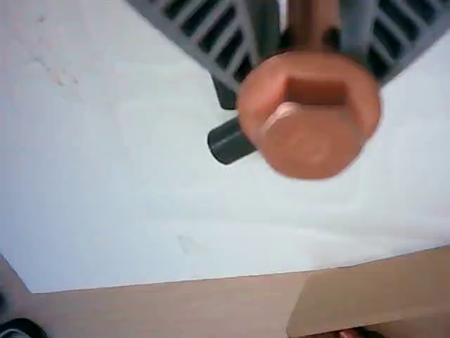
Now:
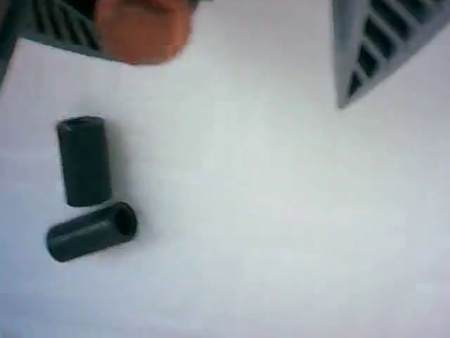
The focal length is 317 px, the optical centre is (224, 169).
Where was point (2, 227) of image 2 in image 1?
out of view
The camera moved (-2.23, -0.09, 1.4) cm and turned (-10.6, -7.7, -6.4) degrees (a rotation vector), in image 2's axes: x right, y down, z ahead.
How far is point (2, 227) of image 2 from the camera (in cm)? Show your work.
Same point in image 1: out of view, so can't triangulate
Depth by eye ≈ 22.2 cm
